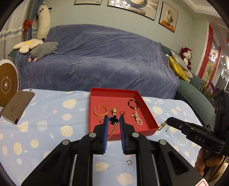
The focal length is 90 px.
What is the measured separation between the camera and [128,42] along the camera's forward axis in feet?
3.790

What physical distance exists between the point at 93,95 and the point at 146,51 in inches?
49.19

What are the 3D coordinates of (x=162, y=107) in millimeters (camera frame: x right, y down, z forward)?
(282, 69, 472)

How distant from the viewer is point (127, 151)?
2.42 inches

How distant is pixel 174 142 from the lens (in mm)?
285

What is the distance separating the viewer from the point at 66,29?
947mm

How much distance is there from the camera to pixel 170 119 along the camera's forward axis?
0.162m

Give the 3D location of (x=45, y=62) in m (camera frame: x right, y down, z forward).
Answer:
(-0.736, -0.353, 0.669)

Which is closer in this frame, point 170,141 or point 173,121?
point 173,121

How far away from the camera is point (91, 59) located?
885mm

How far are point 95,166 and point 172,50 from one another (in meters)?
2.319

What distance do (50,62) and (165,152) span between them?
1018mm

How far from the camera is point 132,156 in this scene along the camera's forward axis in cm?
22.8

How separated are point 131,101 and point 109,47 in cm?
92.6

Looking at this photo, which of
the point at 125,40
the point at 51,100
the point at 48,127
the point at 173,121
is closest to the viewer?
the point at 173,121

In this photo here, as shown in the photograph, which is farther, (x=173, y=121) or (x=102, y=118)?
(x=102, y=118)

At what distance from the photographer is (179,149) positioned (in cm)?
25.3
